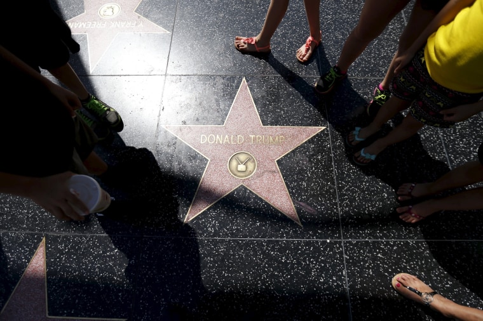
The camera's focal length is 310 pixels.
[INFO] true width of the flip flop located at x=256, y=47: 0.08 metres
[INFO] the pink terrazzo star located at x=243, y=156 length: 0.68 metres
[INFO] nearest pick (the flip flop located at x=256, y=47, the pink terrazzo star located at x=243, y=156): The pink terrazzo star
